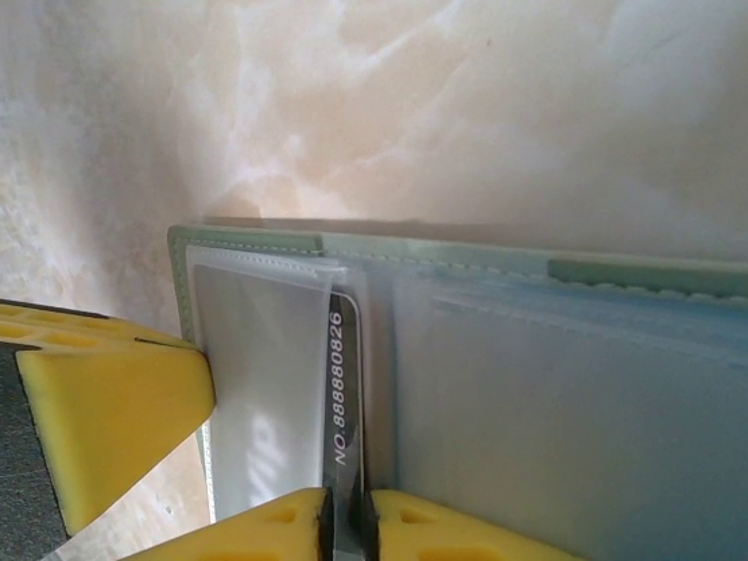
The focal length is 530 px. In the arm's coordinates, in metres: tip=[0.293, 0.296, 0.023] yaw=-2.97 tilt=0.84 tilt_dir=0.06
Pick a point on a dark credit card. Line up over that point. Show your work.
Dark credit card: pixel (343, 389)
Going straight down, the gripper lands at: (350, 513)
Gap right in the picture ≈ -0.005 m
Gap up in the picture ≈ 0.021 m
Picture right, in the arm's axes = (cos(yaw), sin(yaw)) = (cos(-2.97), sin(-2.97)) = (-0.985, -0.171)
Picture up, in the arm's axes = (-sin(yaw), cos(yaw)) = (0.171, -0.985)
Move = gap right × picture right + gap up × picture up = -0.005 × (-0.985, -0.171) + 0.021 × (0.171, -0.985) = (0.009, -0.020) m
Goal = tip + move = (0.293, 0.296) + (0.009, -0.020) = (0.302, 0.276) m
Distance to move = √(0.009² + (-0.020)²) = 0.022 m
Lined up before moving (within 0.02 m)? 0.022 ≥ 0.02, so no
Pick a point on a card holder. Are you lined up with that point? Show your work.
Card holder: pixel (456, 248)
Going straight down, the gripper lands at: (350, 513)
Gap right in the picture ≈ 0.011 m
Gap up in the picture ≈ 0.048 m
Picture right, in the arm's axes = (cos(yaw), sin(yaw)) = (cos(-2.97), sin(-2.97)) = (-0.985, -0.171)
Picture up, in the arm's axes = (-sin(yaw), cos(yaw)) = (0.171, -0.985)
Move = gap right × picture right + gap up × picture up = 0.011 × (-0.985, -0.171) + 0.048 × (0.171, -0.985) = (-0.003, -0.049) m
Goal = tip + move = (0.293, 0.296) + (-0.003, -0.049) = (0.290, 0.247) m
Distance to move = √((-0.003)² + (-0.049)²) = 0.049 m
Lined up (within 0.02 m)? 0.049 ≥ 0.02, so no
